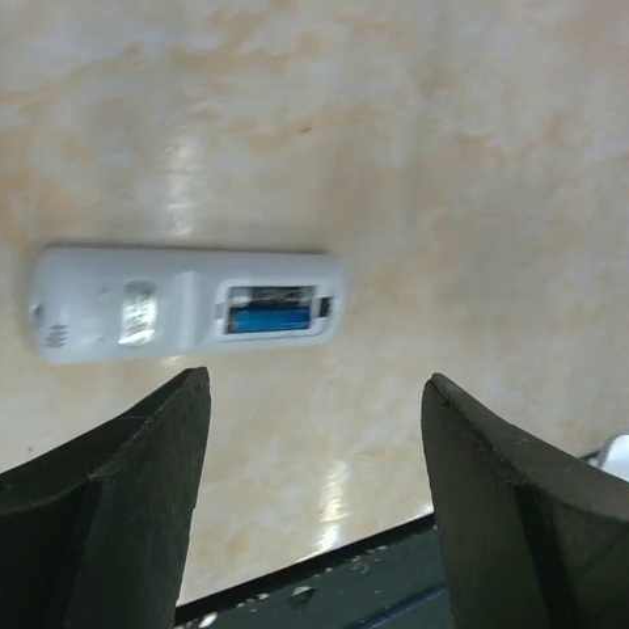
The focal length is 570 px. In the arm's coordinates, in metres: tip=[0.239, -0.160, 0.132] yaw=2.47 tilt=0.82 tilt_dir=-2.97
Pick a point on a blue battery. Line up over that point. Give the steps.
Blue battery: at (249, 320)
Spot straight below the gripper: (170, 305)
Error right in the image ≈ 0.036 m
Error up in the image ≈ -0.013 m
Image right, in the arm's axes = (cos(yaw), sin(yaw)) = (cos(2.47), sin(2.47)) = (-0.783, 0.622)
Image up, in the arm's axes = (-sin(yaw), cos(yaw)) = (-0.622, -0.783)
Move = error right × image right + error up × image up = 0.036 × (-0.783, 0.622) + (-0.013) × (-0.622, -0.783) = (-0.020, 0.033) m
New position = tip + move = (0.239, -0.160) + (-0.020, 0.033) = (0.219, -0.127) m
Distance to move = √((-0.020)² + 0.033²) = 0.039 m
Lined up before the move (within 0.02 m)? 0.039 ≥ 0.02, so no
